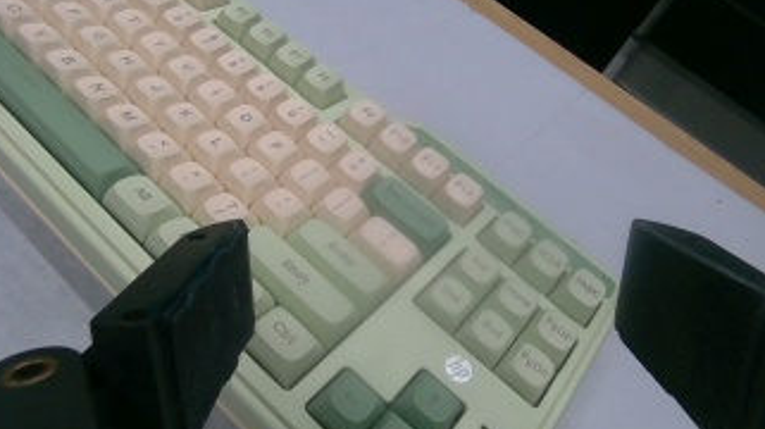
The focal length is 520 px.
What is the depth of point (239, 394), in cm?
15.7
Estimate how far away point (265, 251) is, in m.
0.179
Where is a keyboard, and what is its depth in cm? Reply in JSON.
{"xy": [163, 117], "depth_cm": 20.5}
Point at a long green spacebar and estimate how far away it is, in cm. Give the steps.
Position in the image: (8, 75)
Edges: (9, 108), (41, 76)
Size in pixels = √((41 − 9)² + (108 − 76)²) = 45 px
Real size ≈ 1.6 cm
Depth = focal length × real size / size in pixels = 520 × 1.6 / 45 = 18.5 cm
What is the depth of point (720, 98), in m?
1.451
